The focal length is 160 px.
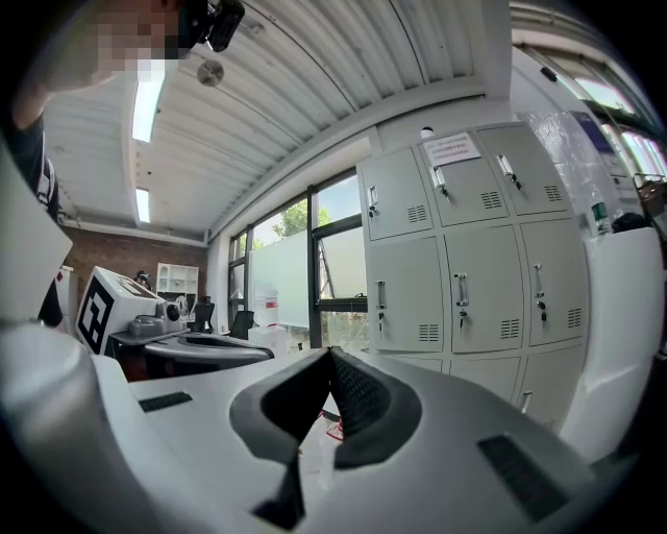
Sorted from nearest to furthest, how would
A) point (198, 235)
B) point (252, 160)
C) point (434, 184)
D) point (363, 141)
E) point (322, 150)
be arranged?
point (434, 184), point (363, 141), point (322, 150), point (252, 160), point (198, 235)

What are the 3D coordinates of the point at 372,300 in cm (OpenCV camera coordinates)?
(15.6, 12.6, 60.7)

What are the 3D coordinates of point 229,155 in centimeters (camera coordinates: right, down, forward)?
(-130.5, -143.2, 152.5)

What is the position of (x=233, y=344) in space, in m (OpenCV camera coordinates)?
(-0.095, 0.073, 0.128)

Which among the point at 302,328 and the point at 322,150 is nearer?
the point at 322,150

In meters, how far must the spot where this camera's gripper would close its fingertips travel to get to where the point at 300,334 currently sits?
2.000

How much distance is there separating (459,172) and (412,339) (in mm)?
668

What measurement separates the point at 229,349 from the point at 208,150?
2.421 metres

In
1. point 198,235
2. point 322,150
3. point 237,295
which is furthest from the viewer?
point 198,235

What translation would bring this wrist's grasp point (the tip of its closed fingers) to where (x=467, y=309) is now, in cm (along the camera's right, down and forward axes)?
(45.4, 8.1, 31.7)

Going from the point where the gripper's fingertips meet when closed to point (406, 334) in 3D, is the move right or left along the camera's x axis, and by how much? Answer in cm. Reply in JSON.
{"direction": "right", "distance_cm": 27.8}

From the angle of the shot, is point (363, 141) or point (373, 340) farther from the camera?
point (363, 141)

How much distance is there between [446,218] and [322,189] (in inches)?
67.90

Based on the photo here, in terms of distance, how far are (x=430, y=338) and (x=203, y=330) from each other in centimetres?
359.2

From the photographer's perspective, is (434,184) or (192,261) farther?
(192,261)

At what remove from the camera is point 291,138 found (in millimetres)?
1456

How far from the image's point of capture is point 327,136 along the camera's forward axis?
134.7 centimetres

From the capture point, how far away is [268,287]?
1.474 metres

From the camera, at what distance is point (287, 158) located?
5.593ft

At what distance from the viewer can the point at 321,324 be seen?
1.796m

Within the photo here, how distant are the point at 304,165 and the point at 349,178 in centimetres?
55.6

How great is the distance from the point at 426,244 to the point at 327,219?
4.732 ft

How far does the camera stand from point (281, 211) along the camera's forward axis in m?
2.359

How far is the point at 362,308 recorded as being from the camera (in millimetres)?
1432

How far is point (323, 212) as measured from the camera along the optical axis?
185.8cm

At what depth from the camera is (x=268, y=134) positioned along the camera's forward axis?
1349mm

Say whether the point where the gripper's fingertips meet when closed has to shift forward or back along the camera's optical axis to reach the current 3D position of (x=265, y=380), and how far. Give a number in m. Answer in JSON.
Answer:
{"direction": "back", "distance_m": 0.049}
